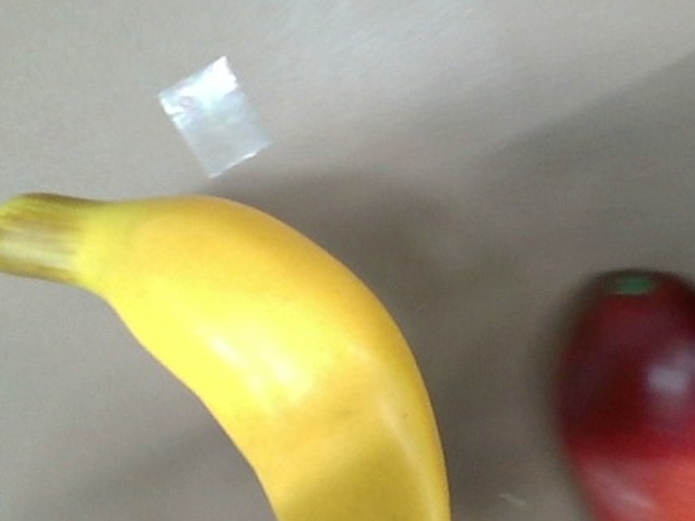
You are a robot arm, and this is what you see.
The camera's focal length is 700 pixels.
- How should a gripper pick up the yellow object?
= Grip it gently across its middle, with one jaw on each side of the curve.
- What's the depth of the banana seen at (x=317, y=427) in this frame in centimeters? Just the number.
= 12.7
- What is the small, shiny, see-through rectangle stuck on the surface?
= A piece of clear tape
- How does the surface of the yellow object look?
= Smooth and slightly shiny
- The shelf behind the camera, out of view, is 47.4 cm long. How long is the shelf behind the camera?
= The shelf behind the camera is 47.4 cm long.
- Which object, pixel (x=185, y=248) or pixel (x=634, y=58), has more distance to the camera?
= pixel (x=634, y=58)
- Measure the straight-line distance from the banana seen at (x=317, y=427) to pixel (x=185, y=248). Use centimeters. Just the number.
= 4.2
